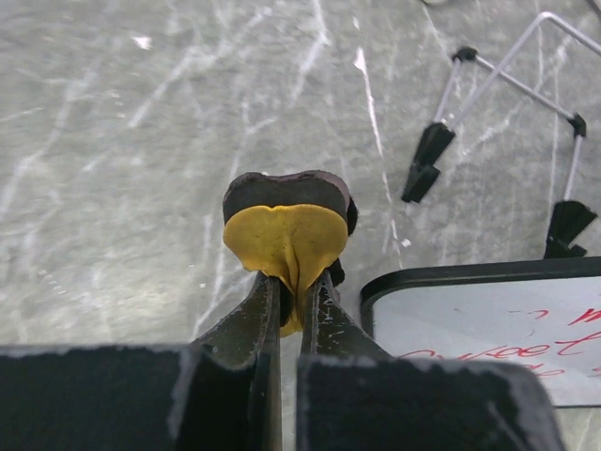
Give me the range from the camera to pixel [69, 169]. Roughly is fine.
285 mm
distance from camera to pixel [168, 161]? Roughly is fine.
302 mm
Hey, which is nearer the camera, pixel [425, 306] or pixel [53, 335]?
pixel [425, 306]
Find the distance between pixel [176, 157] and the camera. Roughly is fine.
304 mm
Roughly how far is pixel [168, 161] from pixel [176, 157] in the actual scene? Roughly is fine.
6 mm
